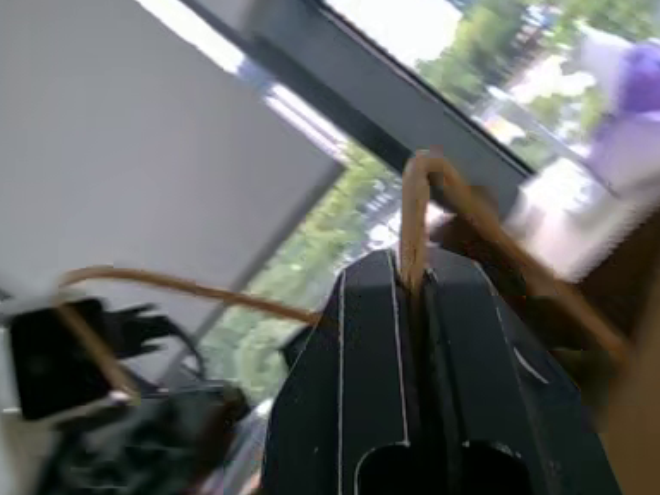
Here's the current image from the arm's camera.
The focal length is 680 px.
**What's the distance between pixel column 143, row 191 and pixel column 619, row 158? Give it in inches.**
That's roughly 36.4 inches.

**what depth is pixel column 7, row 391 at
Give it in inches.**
9.5 inches, roughly.

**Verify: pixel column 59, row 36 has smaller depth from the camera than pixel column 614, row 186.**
no

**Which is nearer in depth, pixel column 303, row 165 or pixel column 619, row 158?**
The closer one is pixel column 619, row 158.

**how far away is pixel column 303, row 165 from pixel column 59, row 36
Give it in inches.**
Around 18.0 inches.

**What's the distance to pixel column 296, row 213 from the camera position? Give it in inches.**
Estimated at 47.1 inches.

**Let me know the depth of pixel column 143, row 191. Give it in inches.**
Around 49.7 inches.

